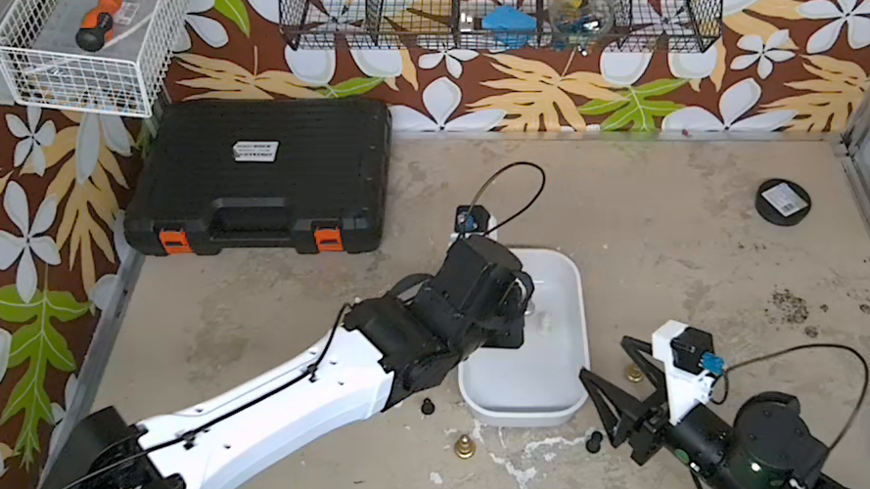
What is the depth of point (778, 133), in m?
1.280
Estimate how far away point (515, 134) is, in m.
1.269
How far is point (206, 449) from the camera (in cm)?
45.6
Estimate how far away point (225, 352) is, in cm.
97.9
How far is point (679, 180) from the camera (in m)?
1.186
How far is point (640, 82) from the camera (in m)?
1.190
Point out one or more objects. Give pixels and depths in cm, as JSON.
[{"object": "black tool case", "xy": [208, 175], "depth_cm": 110.7}, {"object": "red black screwdriver", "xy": [96, 24], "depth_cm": 80.9}, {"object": "black round tape disc", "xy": [781, 200], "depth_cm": 112.7}, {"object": "clear plastic container", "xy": [581, 5], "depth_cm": 100.0}, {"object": "blue object in basket", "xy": [509, 24], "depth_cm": 95.9}]
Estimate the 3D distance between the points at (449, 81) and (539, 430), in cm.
58.0
